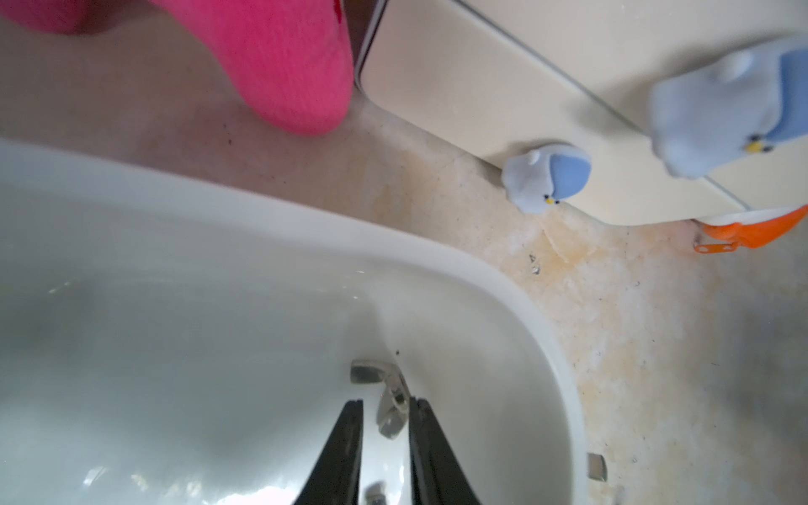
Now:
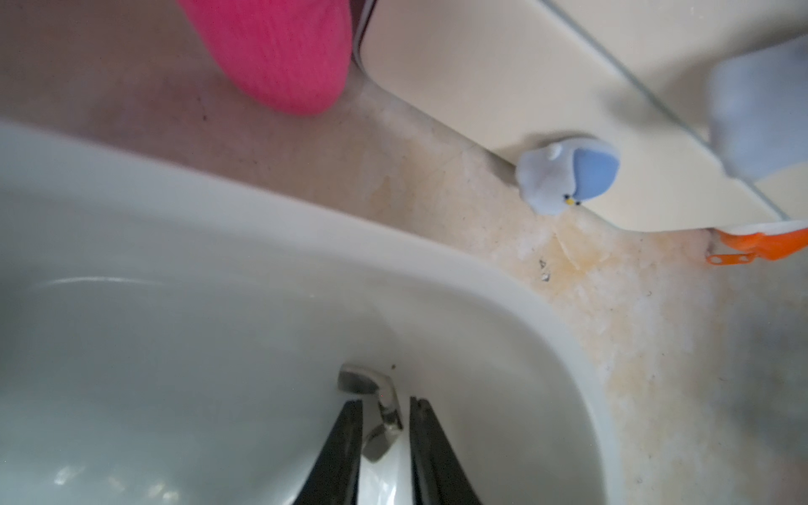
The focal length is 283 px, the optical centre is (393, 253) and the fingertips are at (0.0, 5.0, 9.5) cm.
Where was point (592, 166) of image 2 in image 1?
[567, 169]
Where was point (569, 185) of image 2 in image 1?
[548, 187]
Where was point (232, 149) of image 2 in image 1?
[253, 167]
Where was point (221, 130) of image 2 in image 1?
[243, 151]
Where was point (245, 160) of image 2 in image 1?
[264, 176]
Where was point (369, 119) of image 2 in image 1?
[370, 135]
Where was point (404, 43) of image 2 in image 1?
[398, 71]
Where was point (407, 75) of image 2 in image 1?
[403, 94]
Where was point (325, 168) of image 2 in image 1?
[333, 179]
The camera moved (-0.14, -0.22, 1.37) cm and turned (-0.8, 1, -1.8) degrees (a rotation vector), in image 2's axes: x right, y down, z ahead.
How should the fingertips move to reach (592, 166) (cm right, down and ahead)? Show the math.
Match in image 1: (567, 169)
Lens distortion: small
Without the rotation = (567, 169) rotated by (0.8, -1, 1.8) degrees = (564, 171)
Shift in x = 564 - 592 = -28 px
Pixels from centre = 564 - 393 = 171 px
Depth = (focal length × move right - pixels from centre × move ahead) / shift = (283 × (-0.14) - 171 × 1.37) / (-28) = (-39.62 - 234.27) / (-28) = -273.89 / (-28) = 9.8 cm
Right of the camera ≈ 6.9 cm
Down from the camera ≈ -2.8 cm
From the fingertips = (right, down, depth) - fingertips = (6.9, -2.8, 9.8) - (0.0, 5.0, 9.5) = (6.9, -7.8, 0.3) cm
Between the fingers? no
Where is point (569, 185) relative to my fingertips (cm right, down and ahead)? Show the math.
Match in image 1: (548, 187)
Lens distortion: small
Without the rotation = (548, 187) rotated by (0.8, -1, 1.8) degrees = (544, 188)
Shift in x = 544 - 569 = -25 px
Pixels from centre = 544 - 393 = 151 px
Depth = (focal length × move right - pixels from centre × move ahead) / shift = (283 × (-0.14) - 151 × 1.37) / (-25) = (-39.62 - 206.87) / (-25) = -246.49 / (-25) = 9.9 cm
Right of the camera ≈ 6.2 cm
Down from the camera ≈ -2.2 cm
From the fingertips = (right, down, depth) - fingertips = (6.2, -2.2, 9.9) - (0.0, 5.0, 9.5) = (6.2, -7.2, 0.4) cm
Between the fingers? no
